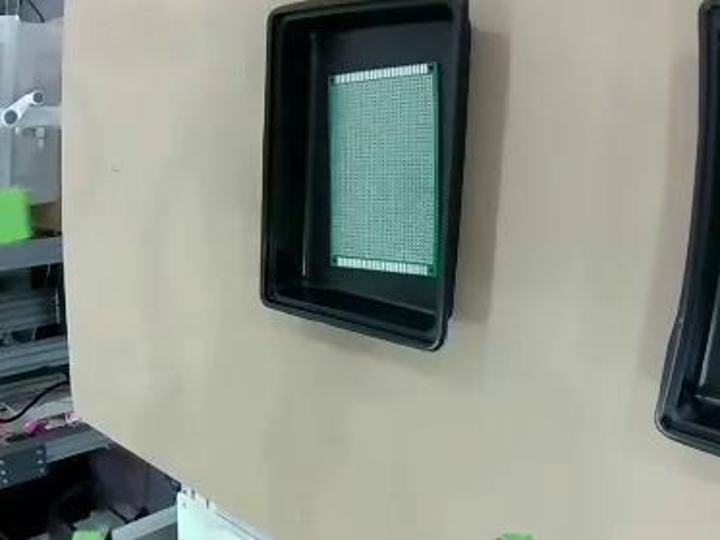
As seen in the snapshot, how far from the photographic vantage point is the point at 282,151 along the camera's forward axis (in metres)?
0.425

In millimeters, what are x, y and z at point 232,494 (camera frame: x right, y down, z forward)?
(-103, 183, 537)

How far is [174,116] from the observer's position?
0.532 meters

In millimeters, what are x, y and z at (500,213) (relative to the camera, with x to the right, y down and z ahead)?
(75, -31, 361)

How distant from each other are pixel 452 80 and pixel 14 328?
2.089m

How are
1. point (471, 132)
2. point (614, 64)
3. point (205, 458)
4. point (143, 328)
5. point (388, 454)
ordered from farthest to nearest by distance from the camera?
1. point (143, 328)
2. point (205, 458)
3. point (388, 454)
4. point (471, 132)
5. point (614, 64)

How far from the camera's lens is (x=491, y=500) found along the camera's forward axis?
0.379m

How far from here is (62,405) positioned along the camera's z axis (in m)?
2.092

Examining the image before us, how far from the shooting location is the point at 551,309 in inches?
13.66

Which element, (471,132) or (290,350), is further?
(290,350)

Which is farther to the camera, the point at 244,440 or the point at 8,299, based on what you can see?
the point at 8,299

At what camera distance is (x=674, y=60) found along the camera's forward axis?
11.44 inches

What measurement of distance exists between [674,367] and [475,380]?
5.07 inches

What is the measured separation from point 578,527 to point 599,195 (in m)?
0.175

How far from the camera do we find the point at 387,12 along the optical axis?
1.211 feet

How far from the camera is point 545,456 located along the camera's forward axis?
1.166ft

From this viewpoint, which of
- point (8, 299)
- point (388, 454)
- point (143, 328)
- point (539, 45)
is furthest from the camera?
point (8, 299)

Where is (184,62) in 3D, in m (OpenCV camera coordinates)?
(-0.134, -0.166, 0.516)

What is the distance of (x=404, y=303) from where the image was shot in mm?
405

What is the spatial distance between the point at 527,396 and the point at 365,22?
0.230 m

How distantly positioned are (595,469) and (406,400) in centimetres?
12.5

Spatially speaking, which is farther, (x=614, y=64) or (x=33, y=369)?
(x=33, y=369)

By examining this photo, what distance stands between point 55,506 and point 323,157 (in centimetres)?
260.9
